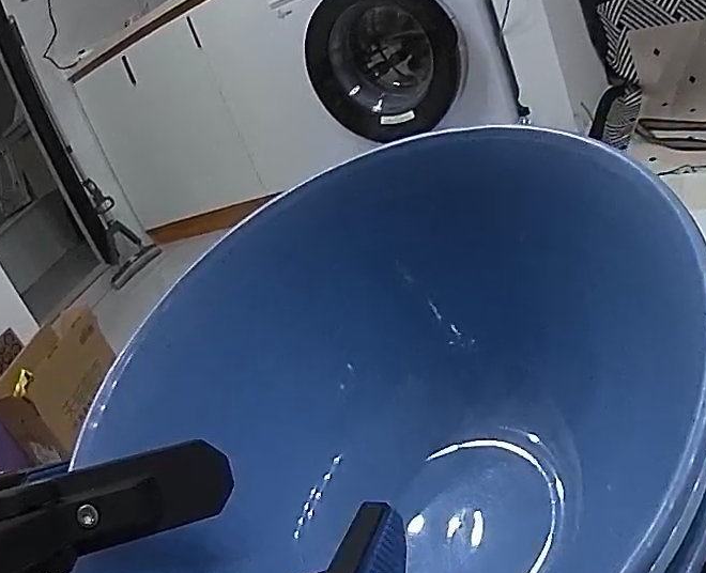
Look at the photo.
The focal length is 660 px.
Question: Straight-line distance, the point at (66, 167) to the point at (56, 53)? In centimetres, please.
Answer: 53.4 centimetres

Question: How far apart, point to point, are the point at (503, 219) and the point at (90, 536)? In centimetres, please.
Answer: 14.6 centimetres

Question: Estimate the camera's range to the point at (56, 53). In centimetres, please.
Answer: 272.8 centimetres

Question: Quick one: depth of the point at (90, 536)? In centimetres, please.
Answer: 15.9 centimetres

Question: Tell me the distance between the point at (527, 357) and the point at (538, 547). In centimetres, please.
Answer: 5.5 centimetres

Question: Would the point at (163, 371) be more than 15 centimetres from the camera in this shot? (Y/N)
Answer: Y

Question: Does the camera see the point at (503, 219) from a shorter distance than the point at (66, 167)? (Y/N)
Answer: Y

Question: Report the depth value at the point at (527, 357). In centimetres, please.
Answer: 18.5 centimetres

